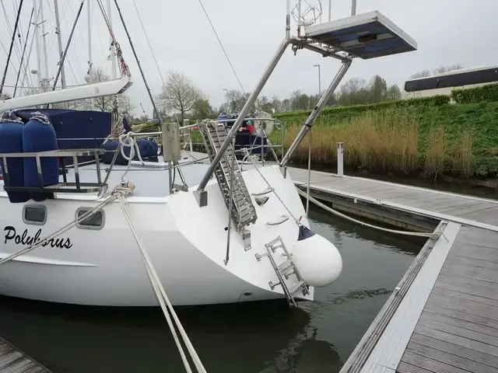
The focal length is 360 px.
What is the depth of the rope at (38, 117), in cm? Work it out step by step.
Opposite edges: (29, 118), (51, 124)
Actual span ≈ 24.4 cm
Span in pixels = sqrt((51 - 29)^2 + (124 - 118)^2) = 23 px
Distance from the camera = focal length * actual span / span in pixels = 360 * 24.4 / 23 = 381.9 cm
